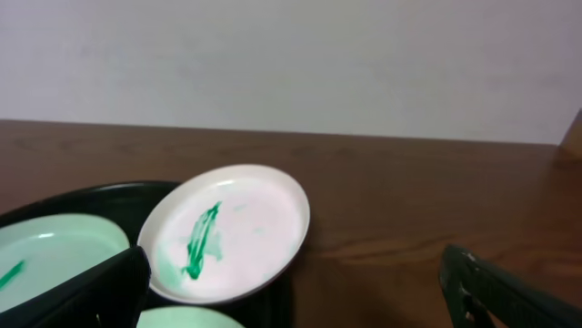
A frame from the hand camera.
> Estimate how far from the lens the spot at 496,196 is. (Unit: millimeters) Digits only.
440
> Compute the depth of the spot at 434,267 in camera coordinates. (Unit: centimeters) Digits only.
31.9
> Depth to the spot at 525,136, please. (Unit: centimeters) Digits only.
60.6
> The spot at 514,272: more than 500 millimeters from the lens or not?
no
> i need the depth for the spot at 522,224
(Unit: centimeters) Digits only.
38.4
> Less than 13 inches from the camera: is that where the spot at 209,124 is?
no
